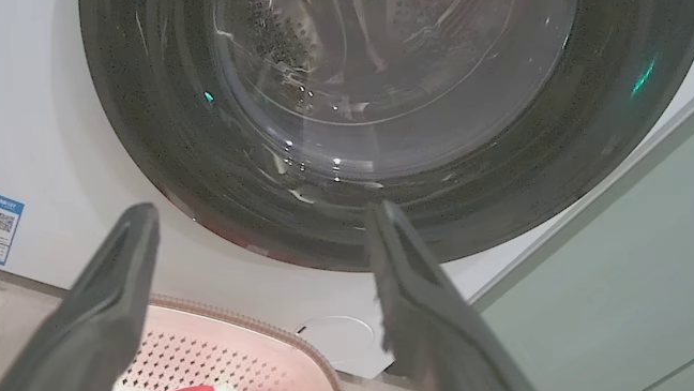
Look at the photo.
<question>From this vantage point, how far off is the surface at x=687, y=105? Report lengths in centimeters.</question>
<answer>Approximately 54.2 cm.</answer>
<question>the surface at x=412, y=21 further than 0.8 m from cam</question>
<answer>No.</answer>
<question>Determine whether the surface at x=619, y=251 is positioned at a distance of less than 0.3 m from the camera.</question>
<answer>No.</answer>
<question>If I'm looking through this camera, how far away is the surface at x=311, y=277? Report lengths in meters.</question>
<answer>Approximately 0.644 m.</answer>
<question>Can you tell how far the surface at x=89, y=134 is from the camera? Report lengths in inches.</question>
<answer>Approximately 18.6 in.</answer>
